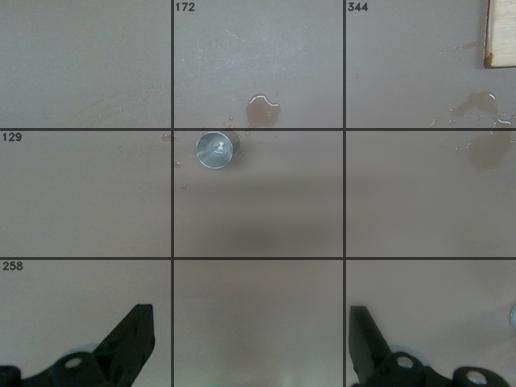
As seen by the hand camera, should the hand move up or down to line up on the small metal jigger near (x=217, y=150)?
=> up
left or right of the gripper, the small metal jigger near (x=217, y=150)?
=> left
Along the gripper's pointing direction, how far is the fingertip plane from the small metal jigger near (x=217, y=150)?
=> 368 mm
